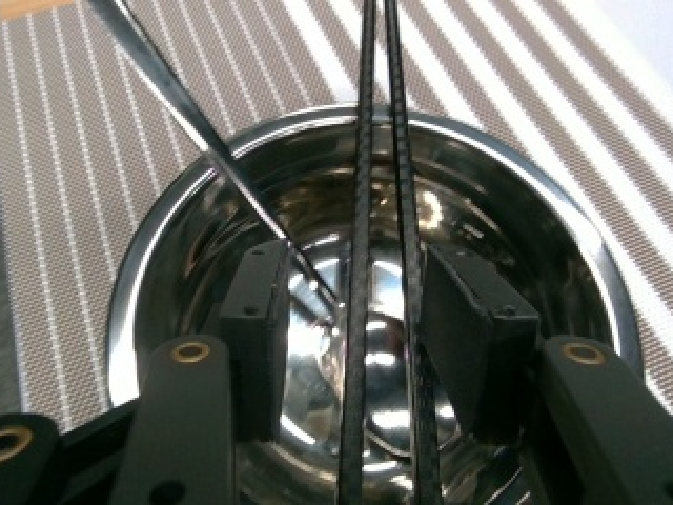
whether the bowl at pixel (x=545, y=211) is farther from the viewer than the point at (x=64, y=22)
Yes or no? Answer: no
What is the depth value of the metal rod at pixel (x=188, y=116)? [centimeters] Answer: 13.1 cm or so.
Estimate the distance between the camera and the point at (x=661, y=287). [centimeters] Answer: Roughly 18.1 cm.
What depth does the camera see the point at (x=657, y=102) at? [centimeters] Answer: That's 21.9 cm.
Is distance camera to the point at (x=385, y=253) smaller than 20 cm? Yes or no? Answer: yes
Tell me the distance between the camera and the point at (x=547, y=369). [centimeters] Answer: 7.1 cm.
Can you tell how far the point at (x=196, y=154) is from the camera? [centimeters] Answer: 20.0 cm from the camera.
